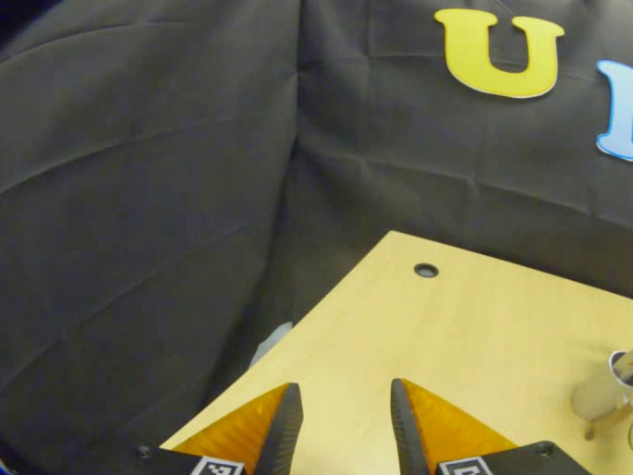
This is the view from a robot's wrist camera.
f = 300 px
> Is it the case that the surface at <416, 316> is closer to the camera than the surface at <261, 260>? Write 1 for yes and 0 for no.
1
> what is distance between the surface at <115, 322> and the surface at <369, 297>
Reply in plain English.
Somewhere around 57 centimetres.
> For this image, determine the depth of the surface at <406, 444>. Reply in plain English.
About 8 centimetres from the camera.
> does the camera sit more than 30 centimetres from the surface at <369, 297>
Write 1 for yes and 0 for no.
1
> Could you estimate how far the surface at <241, 460> is from the camera? Reply in plain English.
Roughly 7 centimetres from the viewpoint.
> For my depth test, please say which of the surface at <343, 463> and the surface at <115, 322> is the farther object. Reply in plain English.
The surface at <115, 322>, by depth.
> Measure the straight-line distance from the surface at <406, 444> to the surface at <241, 460>. Reply in plain English.
I get 6 centimetres.
> How much distance lies between the surface at <416, 316> and the surface at <261, 260>, point to point? Reply in plain English.
Roughly 62 centimetres.
